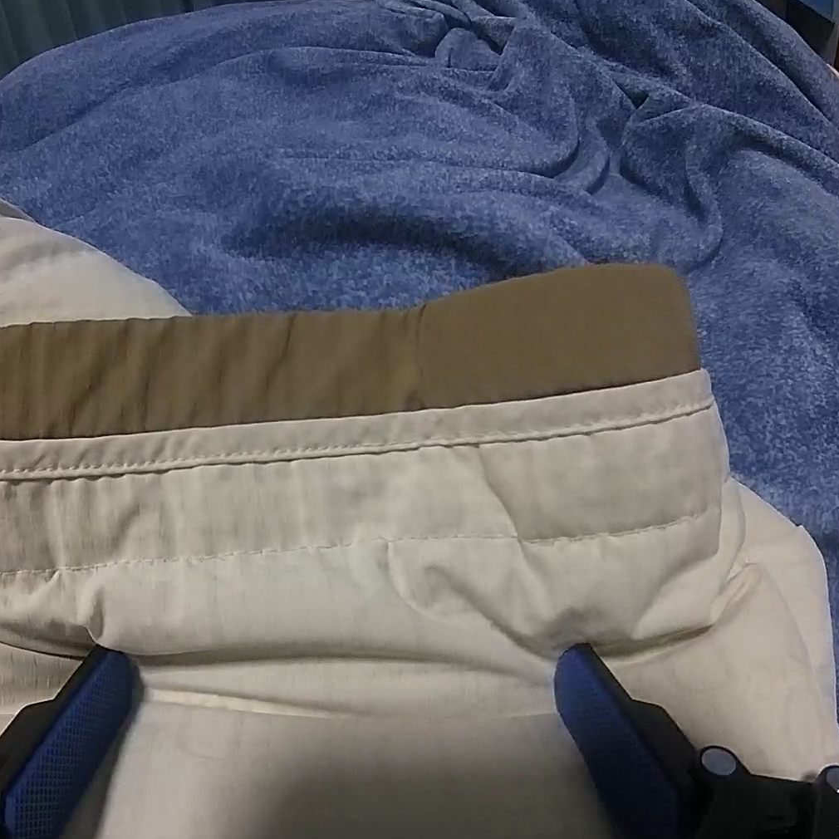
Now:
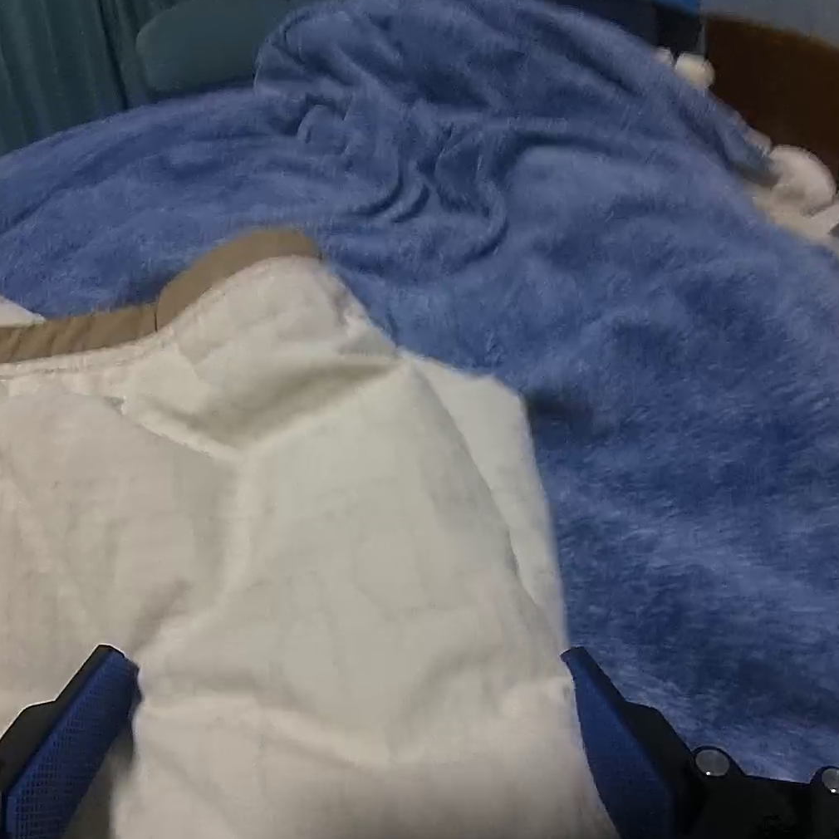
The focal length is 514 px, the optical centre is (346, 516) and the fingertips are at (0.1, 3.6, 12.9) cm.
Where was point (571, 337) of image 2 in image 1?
out of view
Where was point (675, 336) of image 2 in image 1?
out of view
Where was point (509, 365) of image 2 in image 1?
[788, 469]
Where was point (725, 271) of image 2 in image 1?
out of view
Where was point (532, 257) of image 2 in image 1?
[792, 310]
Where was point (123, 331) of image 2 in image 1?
[361, 382]
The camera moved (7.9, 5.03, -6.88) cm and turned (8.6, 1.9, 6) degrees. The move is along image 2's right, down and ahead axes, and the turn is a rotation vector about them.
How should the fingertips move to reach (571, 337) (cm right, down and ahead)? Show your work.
Match in image 1: out of view, so can't triangulate
Depth ≈ 19.3 cm
Right of the camera ≈ 9.5 cm
Down from the camera ≈ -7.6 cm
From the fingertips = (right, down, depth) − fingertips = (9.5, -7.6, 19.3) − (0.1, 3.6, 12.9) = (9.4, -11.2, 6.4) cm
Between the fingers? no
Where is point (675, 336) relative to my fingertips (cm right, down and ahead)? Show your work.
Match in image 1: out of view, so can't triangulate
Depth ≈ 16.9 cm
Right of the camera ≈ 13.5 cm
Down from the camera ≈ -7.4 cm
From the fingertips = (right, down, depth) − fingertips = (13.5, -7.4, 16.9) − (0.1, 3.6, 12.9) = (13.4, -11.0, 4.0) cm
Between the fingers? no
